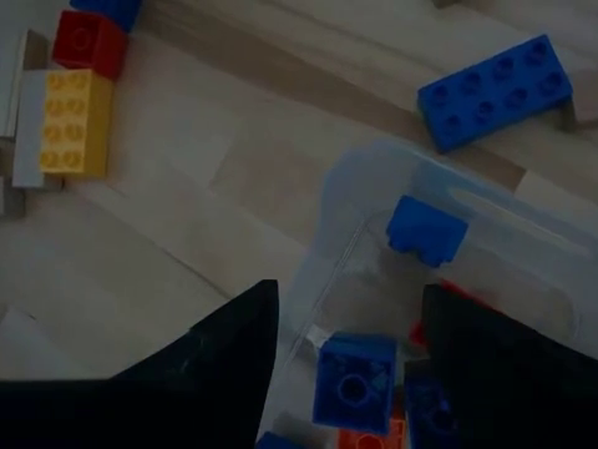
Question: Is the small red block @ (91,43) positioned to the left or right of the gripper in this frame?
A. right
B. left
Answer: B

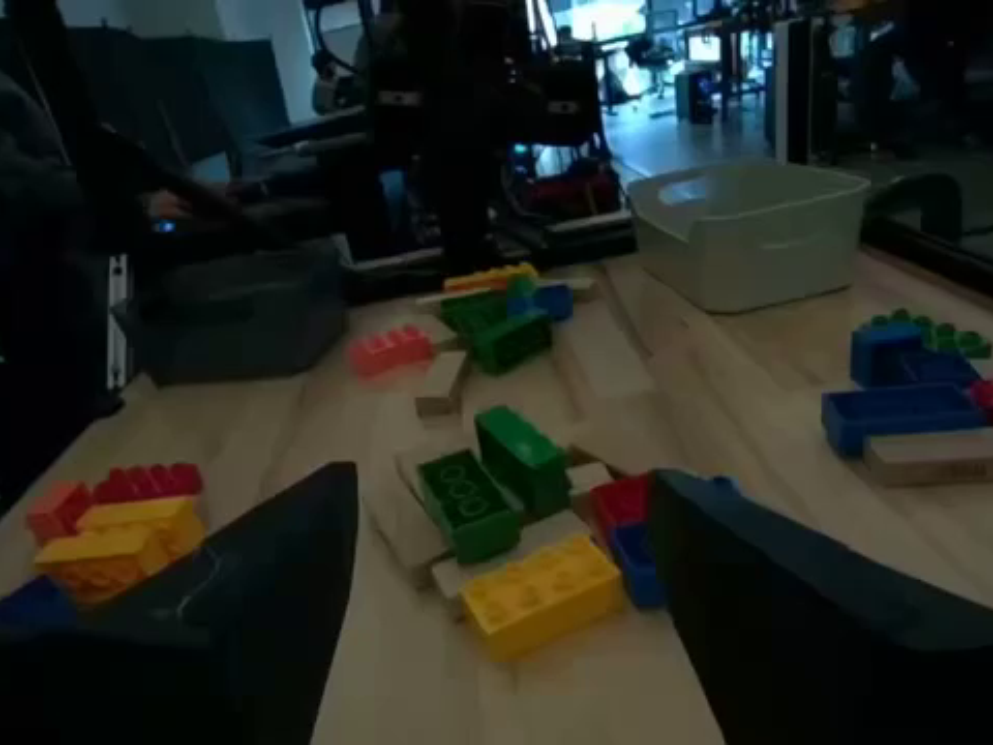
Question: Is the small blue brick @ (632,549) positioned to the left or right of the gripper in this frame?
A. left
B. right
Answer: B

